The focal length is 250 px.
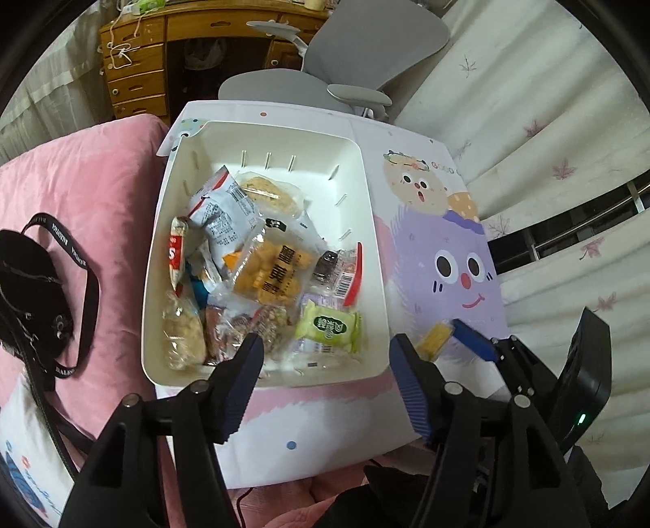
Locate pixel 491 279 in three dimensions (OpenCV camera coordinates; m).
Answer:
(0.383, 0.011, 0.479)

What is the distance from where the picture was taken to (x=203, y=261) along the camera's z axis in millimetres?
262

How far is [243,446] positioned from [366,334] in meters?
0.211

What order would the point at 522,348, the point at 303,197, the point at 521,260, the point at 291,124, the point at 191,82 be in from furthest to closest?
the point at 191,82 → the point at 521,260 → the point at 291,124 → the point at 303,197 → the point at 522,348

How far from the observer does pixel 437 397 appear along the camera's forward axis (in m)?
0.076

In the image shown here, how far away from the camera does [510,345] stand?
18.0 centimetres

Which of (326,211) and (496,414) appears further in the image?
(326,211)

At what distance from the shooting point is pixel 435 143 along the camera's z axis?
1.892 ft

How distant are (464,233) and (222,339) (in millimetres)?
512

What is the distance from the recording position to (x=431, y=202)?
47.8cm

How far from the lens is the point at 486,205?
0.503 m

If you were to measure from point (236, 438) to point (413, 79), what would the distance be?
0.953 metres

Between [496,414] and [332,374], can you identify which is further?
[332,374]

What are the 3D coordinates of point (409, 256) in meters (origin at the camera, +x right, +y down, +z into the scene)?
(0.146, -0.030, 0.408)

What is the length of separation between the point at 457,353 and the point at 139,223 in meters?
0.703

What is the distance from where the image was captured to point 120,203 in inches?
15.31

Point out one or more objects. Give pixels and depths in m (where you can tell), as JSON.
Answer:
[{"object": "pink bedding", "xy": [89, 178]}, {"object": "grey chair", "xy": [365, 44]}, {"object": "nut bar", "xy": [259, 326], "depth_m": 0.235}, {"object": "green packet", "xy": [330, 328], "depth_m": 0.265}]

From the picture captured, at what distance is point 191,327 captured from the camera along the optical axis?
0.232m
